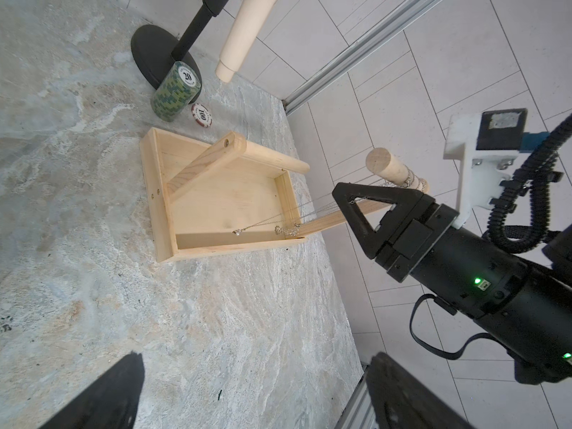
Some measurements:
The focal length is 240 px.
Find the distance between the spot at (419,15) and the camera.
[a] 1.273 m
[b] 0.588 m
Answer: b
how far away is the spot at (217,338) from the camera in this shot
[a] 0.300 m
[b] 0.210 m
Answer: a
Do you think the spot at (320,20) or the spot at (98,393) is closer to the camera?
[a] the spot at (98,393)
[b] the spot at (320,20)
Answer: a
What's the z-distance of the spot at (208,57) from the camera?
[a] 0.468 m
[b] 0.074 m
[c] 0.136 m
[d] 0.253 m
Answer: a
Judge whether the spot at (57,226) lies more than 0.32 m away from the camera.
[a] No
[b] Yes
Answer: a
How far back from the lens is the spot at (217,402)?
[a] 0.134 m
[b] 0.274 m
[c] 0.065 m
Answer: b
